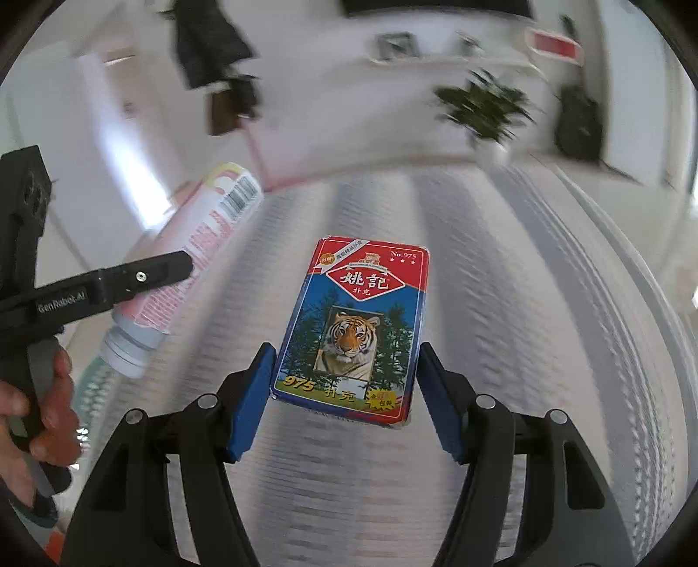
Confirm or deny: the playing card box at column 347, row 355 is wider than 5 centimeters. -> yes
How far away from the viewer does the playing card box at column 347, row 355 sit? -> The distance between the lens and the playing card box at column 347, row 355 is 0.114 meters.
